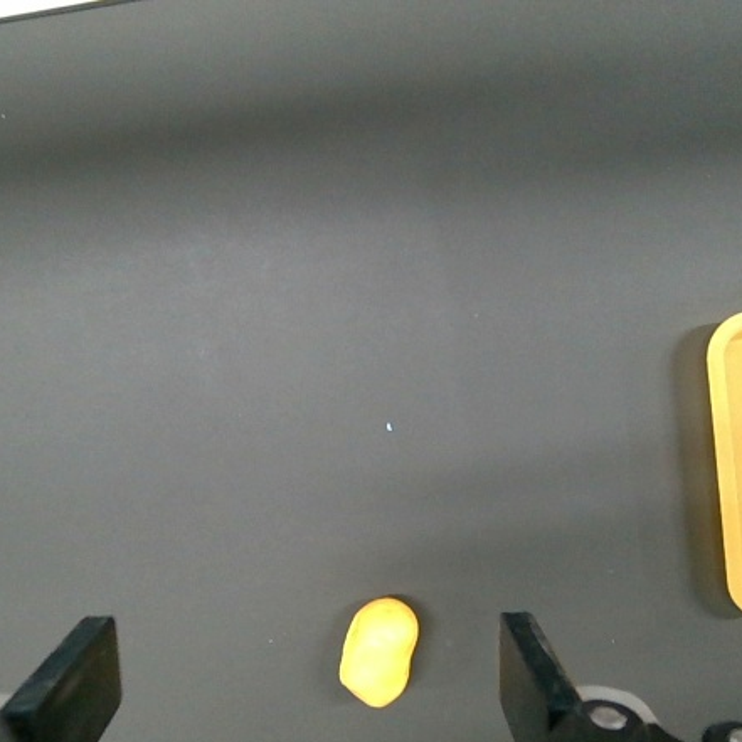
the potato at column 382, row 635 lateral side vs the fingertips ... right
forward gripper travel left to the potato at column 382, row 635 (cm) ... 36.8
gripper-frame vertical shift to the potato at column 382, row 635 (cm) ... down: 15.8
